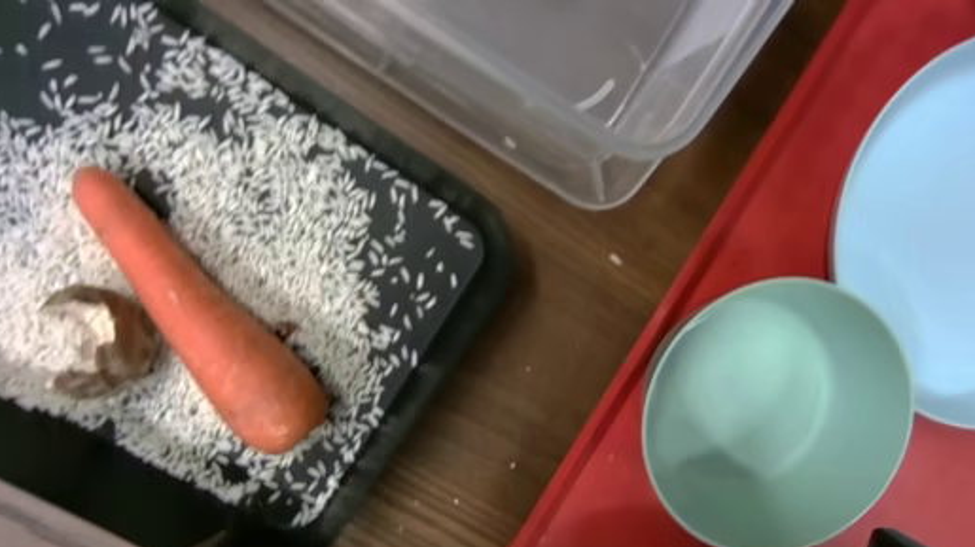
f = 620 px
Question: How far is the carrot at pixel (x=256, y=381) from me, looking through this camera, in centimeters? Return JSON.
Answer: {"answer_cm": 23.2}

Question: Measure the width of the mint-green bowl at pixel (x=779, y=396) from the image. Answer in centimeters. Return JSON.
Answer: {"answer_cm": 11.8}

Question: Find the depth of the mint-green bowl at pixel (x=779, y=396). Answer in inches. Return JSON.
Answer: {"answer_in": 11.7}

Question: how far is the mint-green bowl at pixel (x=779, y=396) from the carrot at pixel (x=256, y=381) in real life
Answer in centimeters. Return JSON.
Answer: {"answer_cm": 23.0}

